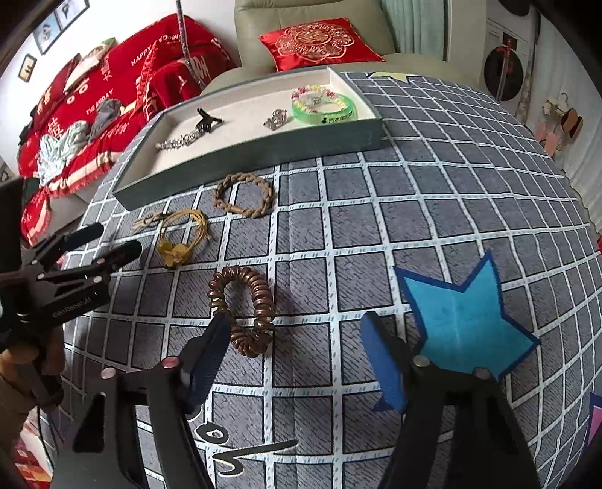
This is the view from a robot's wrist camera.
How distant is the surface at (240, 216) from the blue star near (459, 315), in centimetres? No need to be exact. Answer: 18
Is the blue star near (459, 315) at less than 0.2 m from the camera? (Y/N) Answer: Y
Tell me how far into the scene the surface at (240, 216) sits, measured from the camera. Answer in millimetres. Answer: 181
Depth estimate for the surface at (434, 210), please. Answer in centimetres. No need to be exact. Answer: 15
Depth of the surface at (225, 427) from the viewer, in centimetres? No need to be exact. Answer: 11
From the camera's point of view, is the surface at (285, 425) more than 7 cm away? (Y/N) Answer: Y
